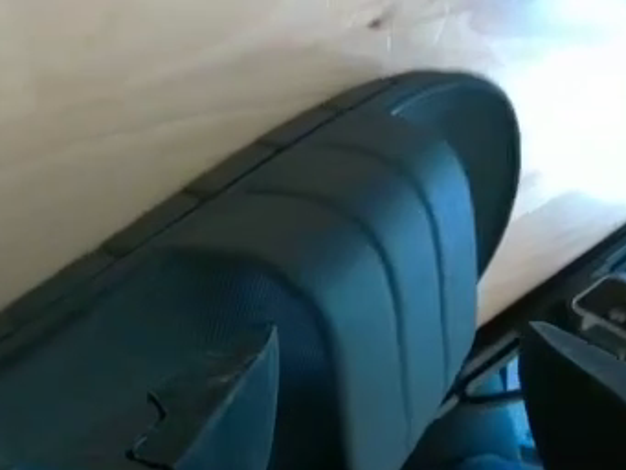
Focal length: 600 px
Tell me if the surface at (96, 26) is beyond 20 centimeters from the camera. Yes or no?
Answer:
No
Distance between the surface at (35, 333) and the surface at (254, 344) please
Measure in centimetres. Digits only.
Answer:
6.2
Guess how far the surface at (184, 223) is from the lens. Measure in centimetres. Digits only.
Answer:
14.1
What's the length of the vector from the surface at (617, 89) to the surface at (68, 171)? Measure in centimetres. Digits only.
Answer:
25.9
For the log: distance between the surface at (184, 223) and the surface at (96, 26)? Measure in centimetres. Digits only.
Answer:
4.7
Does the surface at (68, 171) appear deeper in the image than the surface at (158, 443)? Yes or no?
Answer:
Yes
